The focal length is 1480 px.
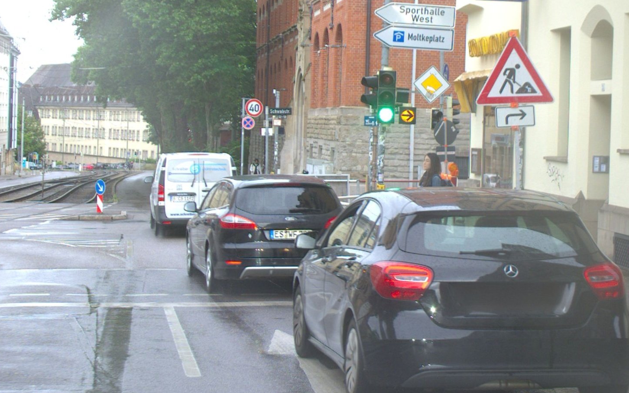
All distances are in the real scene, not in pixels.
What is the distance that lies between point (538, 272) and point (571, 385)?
0.69 m

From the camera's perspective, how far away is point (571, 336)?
869 cm

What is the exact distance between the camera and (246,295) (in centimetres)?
1814

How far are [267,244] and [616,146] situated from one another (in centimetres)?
590

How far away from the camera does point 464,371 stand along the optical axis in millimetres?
8645

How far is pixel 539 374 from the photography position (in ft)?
28.5

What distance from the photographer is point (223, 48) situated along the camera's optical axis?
7359 cm

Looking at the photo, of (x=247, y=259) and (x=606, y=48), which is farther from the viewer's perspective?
(x=606, y=48)

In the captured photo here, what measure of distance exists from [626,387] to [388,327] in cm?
144

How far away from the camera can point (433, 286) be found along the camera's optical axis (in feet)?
28.8

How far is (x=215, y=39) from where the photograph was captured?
71.8 metres

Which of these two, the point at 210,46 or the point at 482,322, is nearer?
the point at 482,322

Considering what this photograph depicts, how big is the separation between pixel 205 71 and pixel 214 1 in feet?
14.2

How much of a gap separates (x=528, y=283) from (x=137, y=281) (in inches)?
469

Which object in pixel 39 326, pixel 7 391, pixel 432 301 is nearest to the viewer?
pixel 432 301

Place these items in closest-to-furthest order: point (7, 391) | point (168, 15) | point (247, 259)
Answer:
1. point (7, 391)
2. point (247, 259)
3. point (168, 15)

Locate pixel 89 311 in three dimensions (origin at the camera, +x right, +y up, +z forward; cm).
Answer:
(-247, -126, 1628)

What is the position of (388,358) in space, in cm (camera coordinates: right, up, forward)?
(43, -94, 868)

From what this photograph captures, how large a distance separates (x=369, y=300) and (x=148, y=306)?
845 cm

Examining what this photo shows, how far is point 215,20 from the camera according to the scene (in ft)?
234

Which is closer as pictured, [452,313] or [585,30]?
[452,313]

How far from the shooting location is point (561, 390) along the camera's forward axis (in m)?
8.75

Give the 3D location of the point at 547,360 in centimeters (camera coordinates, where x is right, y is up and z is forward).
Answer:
(135, -95, 865)
